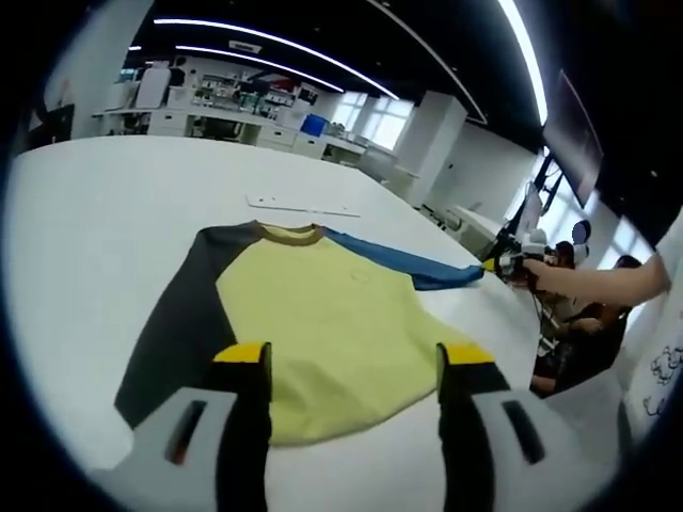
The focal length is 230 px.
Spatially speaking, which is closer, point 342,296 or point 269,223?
point 342,296

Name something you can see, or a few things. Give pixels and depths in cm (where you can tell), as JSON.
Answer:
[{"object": "wide white table", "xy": [97, 212]}, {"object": "thick white square column", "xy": [438, 144], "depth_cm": 399.1}, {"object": "dark ceiling", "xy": [319, 33]}]

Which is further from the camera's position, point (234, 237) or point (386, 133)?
point (386, 133)

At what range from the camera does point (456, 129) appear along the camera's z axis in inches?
156.87

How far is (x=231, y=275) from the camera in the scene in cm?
24.2

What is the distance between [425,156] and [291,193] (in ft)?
13.91

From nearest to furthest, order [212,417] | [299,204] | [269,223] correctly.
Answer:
[212,417]
[269,223]
[299,204]

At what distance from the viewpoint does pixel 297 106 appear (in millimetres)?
2116

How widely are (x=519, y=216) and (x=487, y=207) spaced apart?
4.36 m

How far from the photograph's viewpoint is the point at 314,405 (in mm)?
151

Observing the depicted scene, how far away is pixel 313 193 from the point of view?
2.009 feet

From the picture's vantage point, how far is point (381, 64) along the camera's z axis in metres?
3.68

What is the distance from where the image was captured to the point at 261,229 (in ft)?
1.12

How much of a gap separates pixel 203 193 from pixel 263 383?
1.410ft

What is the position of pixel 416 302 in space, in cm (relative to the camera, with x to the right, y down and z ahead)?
(10.0, 8.0, 32.9)

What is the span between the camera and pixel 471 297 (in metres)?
0.47

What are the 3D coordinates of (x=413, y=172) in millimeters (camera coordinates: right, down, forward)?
(1266, -1591, 4274)

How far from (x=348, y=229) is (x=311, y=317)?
11.25 inches
